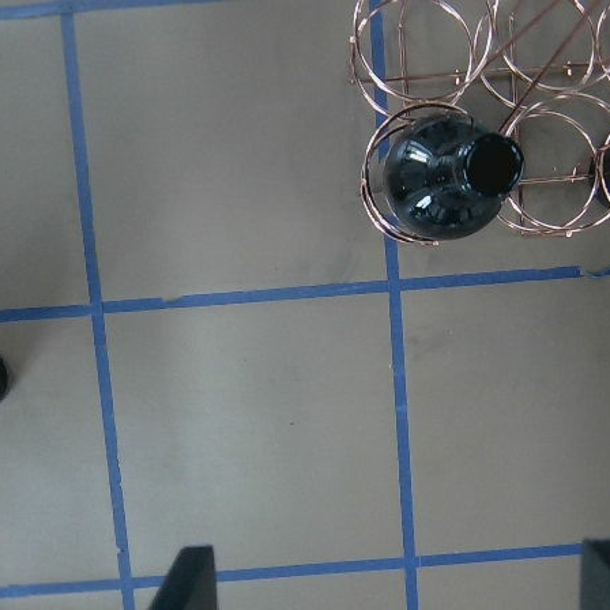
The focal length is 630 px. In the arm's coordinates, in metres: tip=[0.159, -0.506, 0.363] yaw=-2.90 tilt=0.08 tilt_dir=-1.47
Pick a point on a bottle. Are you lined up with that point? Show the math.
Bottle: pixel (473, 173)
Going straight down, the gripper lands at: (358, 382)
Offset right in the image ≈ 0.043 m
Offset up in the image ≈ 0.117 m
Image right, in the arm's axes = (cos(yaw), sin(yaw)) = (cos(-2.90), sin(-2.90)) = (-0.971, -0.239)
Image up, in the arm's axes = (-sin(yaw), cos(yaw)) = (0.239, -0.971)
Move = offset right · image right + offset up · image up = 0.043 · (-0.971, -0.239) + 0.117 · (0.239, -0.971) = (-0.014, -0.124) m
Goal = tip + move = (0.159, -0.506) + (-0.014, -0.124) = (0.145, -0.630) m
Distance to move = √((-0.014)² + (-0.124)²) = 0.125 m
Lined up (within 0.02 m)? 0.125 ≥ 0.02, so no
